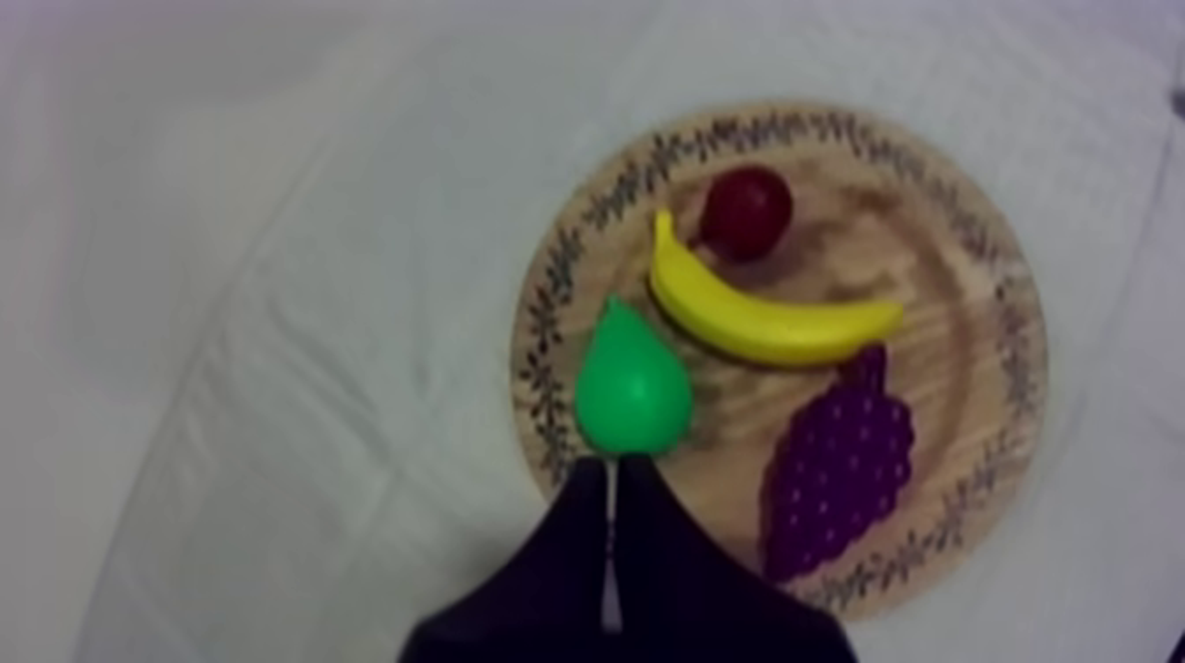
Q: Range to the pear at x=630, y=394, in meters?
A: Roughly 0.350 meters from the viewpoint.
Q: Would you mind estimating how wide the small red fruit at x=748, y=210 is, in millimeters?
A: Probably around 48 millimeters.
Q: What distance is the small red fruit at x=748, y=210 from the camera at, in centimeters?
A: I'd estimate 37.0 centimeters.
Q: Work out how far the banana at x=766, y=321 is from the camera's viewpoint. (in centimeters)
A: 36.1 centimeters, roughly.
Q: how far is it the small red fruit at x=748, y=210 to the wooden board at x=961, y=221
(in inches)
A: Looks like 5.5 inches.
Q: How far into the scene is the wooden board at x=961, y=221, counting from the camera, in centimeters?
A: That's 36.9 centimeters.
